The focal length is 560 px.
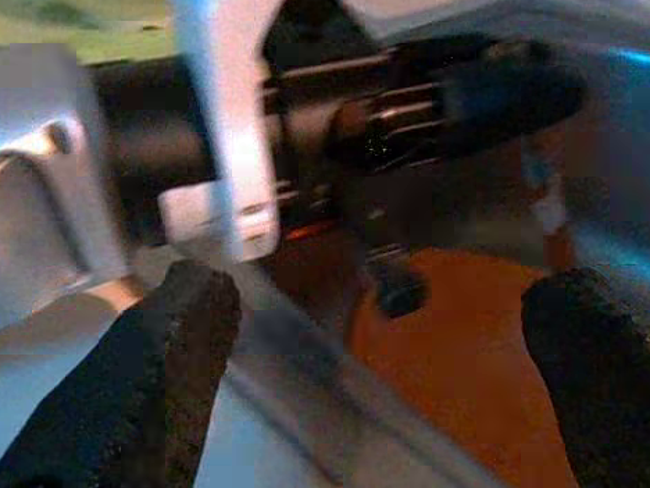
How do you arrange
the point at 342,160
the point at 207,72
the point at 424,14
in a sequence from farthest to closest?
the point at 424,14, the point at 342,160, the point at 207,72

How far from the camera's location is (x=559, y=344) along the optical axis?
0.293 ft

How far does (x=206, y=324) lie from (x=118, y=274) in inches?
1.98

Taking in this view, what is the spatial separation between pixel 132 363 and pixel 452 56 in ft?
0.357

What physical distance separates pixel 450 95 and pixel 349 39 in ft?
0.093

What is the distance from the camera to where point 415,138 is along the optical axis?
5.26 inches

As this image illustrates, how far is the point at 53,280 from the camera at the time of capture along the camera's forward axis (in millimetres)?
122

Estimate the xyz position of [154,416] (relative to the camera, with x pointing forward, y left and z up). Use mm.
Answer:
(68, 21, -21)

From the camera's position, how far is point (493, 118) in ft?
0.457

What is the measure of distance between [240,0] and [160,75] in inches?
1.39

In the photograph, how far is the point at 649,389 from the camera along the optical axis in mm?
68

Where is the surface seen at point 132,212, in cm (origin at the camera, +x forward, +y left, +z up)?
(12.1, 4.2, 0.7)

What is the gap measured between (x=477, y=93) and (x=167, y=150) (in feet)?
0.247

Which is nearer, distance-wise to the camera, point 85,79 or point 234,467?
point 85,79

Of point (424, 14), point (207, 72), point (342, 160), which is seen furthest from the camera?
point (424, 14)

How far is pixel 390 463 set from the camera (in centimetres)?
14.1

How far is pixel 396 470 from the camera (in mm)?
140

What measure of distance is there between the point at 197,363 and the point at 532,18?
0.418 m

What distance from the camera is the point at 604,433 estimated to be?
0.251 feet

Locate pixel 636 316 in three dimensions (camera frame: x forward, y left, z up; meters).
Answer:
(0.077, -0.044, -0.010)

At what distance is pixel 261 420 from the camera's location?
14.9 cm

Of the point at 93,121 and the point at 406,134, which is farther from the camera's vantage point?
the point at 406,134
